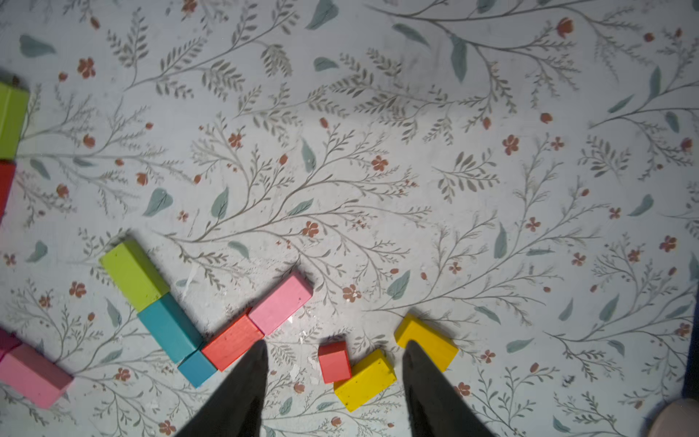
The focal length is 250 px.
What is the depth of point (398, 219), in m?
0.246
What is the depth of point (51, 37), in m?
0.217
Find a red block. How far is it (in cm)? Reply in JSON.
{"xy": [333, 357], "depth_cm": 24.9}
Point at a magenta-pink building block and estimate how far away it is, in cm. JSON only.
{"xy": [292, 293], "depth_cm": 23.9}
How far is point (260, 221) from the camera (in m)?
0.243
